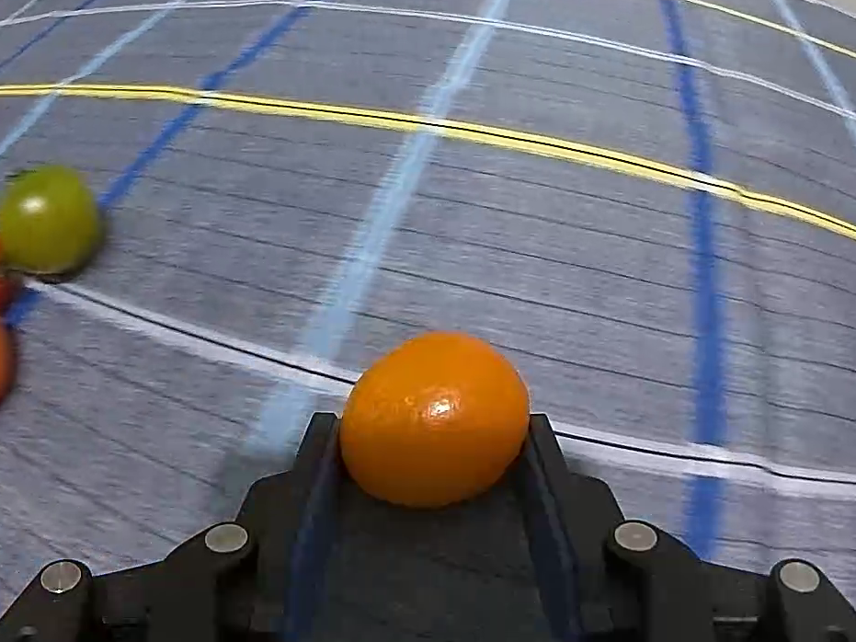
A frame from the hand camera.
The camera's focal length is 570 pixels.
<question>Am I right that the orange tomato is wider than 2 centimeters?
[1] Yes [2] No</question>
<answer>1</answer>
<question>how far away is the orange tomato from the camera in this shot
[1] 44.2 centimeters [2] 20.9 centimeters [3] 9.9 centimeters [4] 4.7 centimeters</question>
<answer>3</answer>
